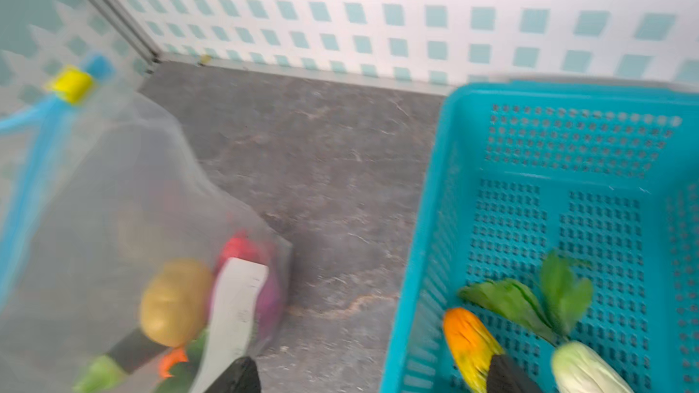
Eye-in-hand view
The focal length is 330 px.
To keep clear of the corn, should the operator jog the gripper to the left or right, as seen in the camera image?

Left.

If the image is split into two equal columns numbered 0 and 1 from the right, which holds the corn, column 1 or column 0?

Column 0.

